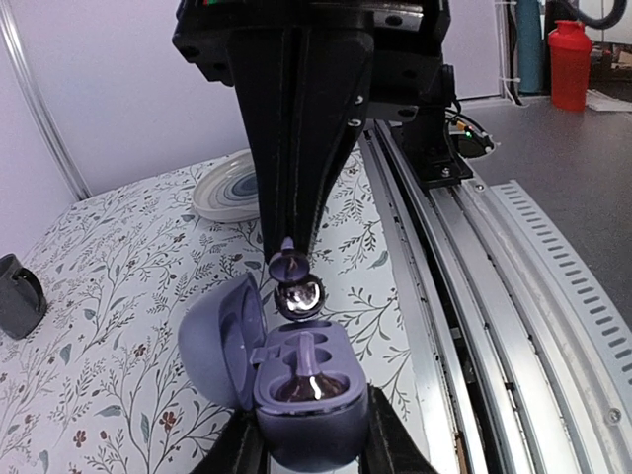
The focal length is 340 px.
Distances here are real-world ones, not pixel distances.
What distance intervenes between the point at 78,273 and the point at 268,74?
480 mm

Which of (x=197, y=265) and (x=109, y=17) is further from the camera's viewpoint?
(x=109, y=17)

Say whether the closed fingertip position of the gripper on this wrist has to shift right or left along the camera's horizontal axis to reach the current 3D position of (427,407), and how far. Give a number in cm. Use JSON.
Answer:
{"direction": "right", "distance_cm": 7.2}

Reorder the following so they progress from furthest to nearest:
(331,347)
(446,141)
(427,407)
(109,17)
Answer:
(109,17), (446,141), (427,407), (331,347)

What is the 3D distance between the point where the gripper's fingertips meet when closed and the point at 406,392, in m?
0.131

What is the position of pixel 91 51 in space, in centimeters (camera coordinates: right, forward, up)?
(-46.9, 53.3, 38.3)

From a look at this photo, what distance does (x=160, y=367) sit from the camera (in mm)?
256

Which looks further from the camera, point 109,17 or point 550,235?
point 109,17

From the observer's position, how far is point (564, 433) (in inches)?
5.47

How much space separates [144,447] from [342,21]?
0.934 feet

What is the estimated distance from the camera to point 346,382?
74 millimetres

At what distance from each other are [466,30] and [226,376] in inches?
27.38

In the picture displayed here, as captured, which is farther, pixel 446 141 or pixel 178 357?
pixel 446 141

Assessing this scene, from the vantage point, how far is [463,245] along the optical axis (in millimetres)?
290

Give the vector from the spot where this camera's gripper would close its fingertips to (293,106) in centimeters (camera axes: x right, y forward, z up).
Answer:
(-0.6, 0.7, 9.2)

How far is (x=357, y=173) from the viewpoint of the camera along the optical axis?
1.469 feet

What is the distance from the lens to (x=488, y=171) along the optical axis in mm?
377

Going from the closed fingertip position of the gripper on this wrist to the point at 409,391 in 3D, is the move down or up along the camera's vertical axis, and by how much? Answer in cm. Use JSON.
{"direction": "down", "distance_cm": 5.2}

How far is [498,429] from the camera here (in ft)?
0.529

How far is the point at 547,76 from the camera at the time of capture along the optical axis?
1.813ft

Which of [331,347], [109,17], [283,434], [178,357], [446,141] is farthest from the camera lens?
[109,17]

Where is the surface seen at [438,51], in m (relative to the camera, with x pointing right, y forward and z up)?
(0.046, 0.106, 0.067)

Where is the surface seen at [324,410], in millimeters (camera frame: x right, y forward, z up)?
(2, 62, -36)

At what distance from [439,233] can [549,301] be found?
126mm

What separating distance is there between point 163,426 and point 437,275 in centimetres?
26.3

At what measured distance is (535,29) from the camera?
1.600ft

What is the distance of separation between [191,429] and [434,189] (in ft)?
1.133
